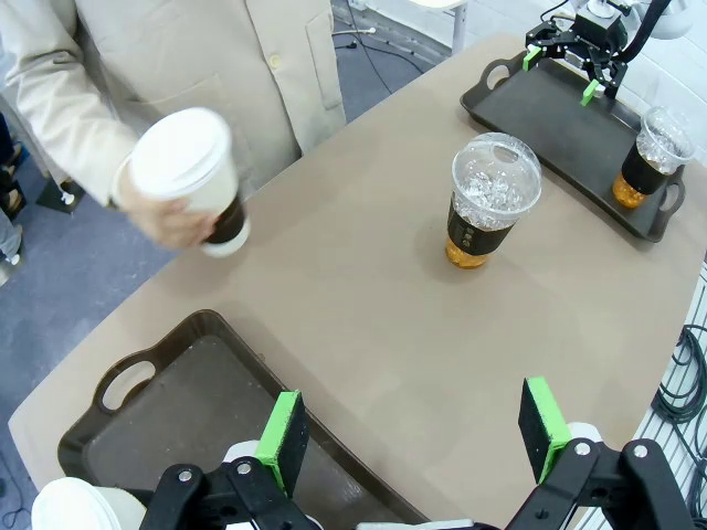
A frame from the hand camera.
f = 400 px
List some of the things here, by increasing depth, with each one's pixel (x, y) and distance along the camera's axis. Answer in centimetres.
1. clear plastic cup: [497, 177], 35.2 cm
2. clear plastic cup: [664, 144], 41.8 cm
3. brown serving tray: [208, 393], 42.1 cm
4. brown serving tray: [588, 147], 57.3 cm

